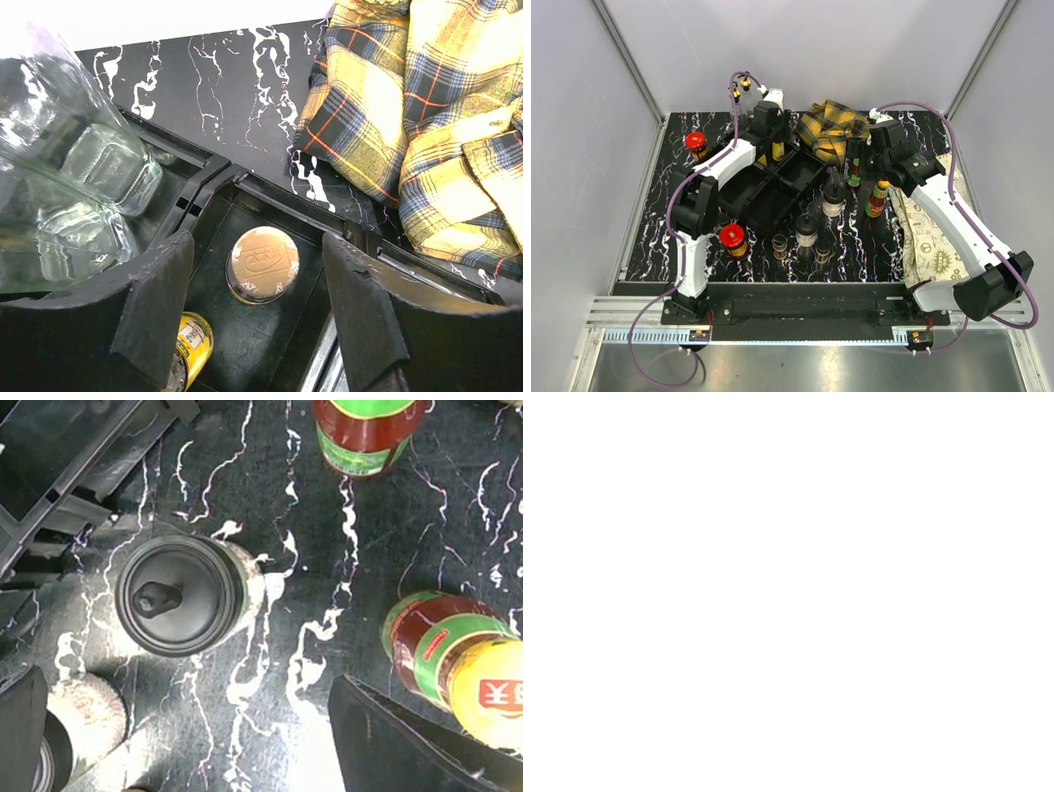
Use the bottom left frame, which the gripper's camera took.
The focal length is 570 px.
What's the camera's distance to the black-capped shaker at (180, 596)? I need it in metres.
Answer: Maybe 0.270 metres.
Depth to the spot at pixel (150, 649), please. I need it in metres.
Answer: 0.280 metres or so.
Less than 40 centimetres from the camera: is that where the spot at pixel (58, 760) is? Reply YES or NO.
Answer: YES.
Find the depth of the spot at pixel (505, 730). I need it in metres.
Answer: Roughly 0.181 metres from the viewpoint.
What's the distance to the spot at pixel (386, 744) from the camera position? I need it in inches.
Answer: About 4.3 inches.
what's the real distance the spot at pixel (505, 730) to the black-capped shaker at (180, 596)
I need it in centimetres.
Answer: The distance is about 15.0 centimetres.
